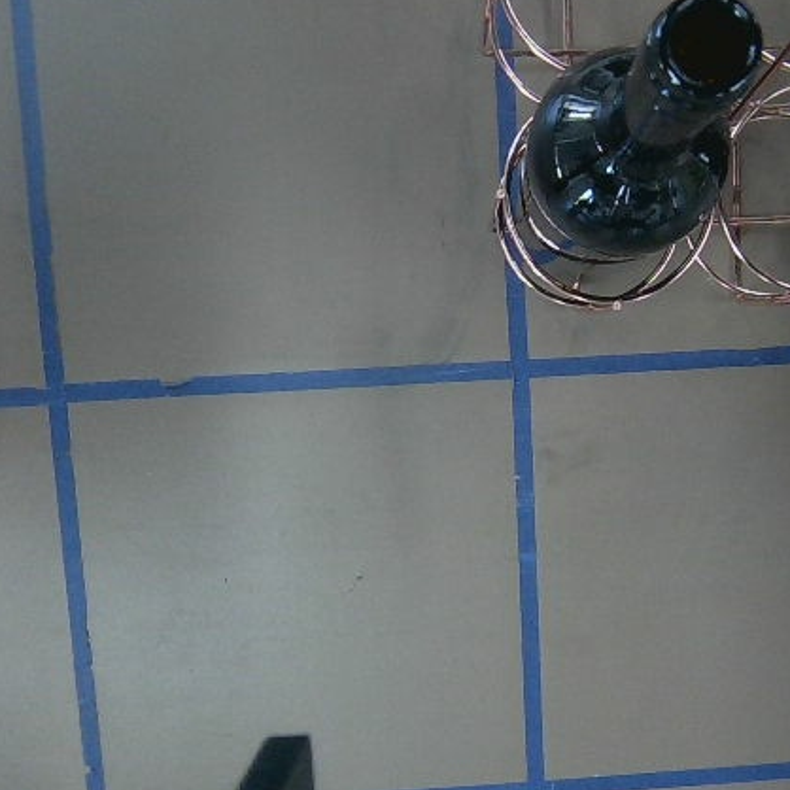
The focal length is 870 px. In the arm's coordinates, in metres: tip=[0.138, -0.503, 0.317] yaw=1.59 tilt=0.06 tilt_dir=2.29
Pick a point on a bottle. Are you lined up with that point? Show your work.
Bottle: at (628, 133)
Where the gripper would land: (508, 500)
Offset right in the image ≈ 0.031 m
Offset up in the image ≈ 0.141 m
Image right, in the arm's axes = (cos(yaw), sin(yaw)) = (cos(1.59), sin(1.59)) = (-0.019, 1.000)
Image up, in the arm's axes = (-sin(yaw), cos(yaw)) = (-1.000, -0.019)
Move = offset right × image right + offset up × image up = 0.031 × (-0.019, 1.000) + 0.141 × (-1.000, -0.019) = (-0.142, 0.028) m
Goal = tip + move = (0.138, -0.503) + (-0.142, 0.028) = (-0.004, -0.475) m
Length of the move = √((-0.142)² + 0.028²) = 0.145 m
Lined up (within 0.02 m)? 0.145 ≥ 0.02, so no
